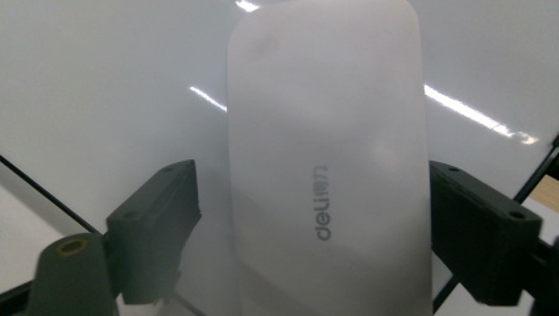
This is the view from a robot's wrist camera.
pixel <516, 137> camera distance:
4.0 inches
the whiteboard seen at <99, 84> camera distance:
5.3 inches
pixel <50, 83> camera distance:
5.5 inches
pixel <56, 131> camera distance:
5.6 inches
